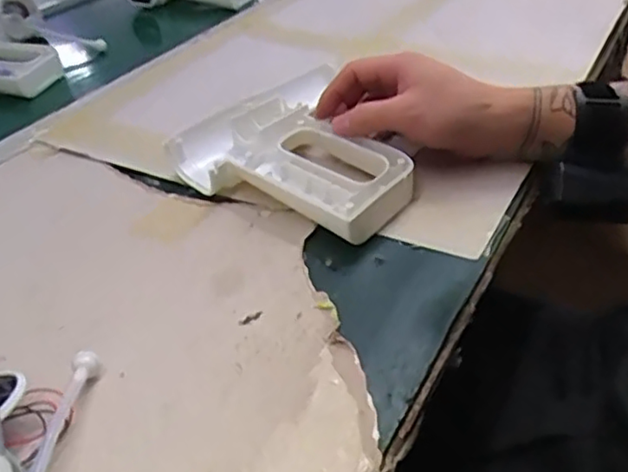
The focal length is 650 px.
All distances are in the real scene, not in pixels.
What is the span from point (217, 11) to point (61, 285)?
2.390ft

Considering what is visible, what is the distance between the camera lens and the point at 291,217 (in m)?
0.460

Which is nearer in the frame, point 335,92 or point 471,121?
point 471,121

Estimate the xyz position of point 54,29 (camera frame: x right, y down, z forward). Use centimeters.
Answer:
(-35.9, -28.6, 91.0)

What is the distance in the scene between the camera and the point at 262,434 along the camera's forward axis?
31.3cm

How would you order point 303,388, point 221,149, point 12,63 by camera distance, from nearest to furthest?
point 303,388
point 221,149
point 12,63

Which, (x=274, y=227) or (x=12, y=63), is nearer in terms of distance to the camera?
(x=274, y=227)

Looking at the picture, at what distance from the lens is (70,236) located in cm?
47.4

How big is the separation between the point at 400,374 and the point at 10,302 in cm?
24.9

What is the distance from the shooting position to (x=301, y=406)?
0.324 metres

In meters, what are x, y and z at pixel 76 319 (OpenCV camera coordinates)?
(-0.143, 0.050, 0.397)

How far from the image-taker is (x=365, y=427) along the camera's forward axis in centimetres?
30.6

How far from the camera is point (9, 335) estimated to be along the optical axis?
0.389 meters

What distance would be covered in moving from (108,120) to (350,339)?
374 mm

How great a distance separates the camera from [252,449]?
0.305m

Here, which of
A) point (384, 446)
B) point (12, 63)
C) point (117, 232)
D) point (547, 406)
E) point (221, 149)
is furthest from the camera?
point (12, 63)

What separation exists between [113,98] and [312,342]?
1.331 ft

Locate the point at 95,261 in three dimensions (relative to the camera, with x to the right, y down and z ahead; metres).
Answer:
(-0.148, 0.017, 0.445)

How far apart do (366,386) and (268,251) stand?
0.135 m

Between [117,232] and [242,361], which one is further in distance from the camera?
[117,232]

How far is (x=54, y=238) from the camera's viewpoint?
1.557 feet

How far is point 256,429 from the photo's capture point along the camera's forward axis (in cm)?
31.6

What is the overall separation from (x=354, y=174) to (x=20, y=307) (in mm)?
261
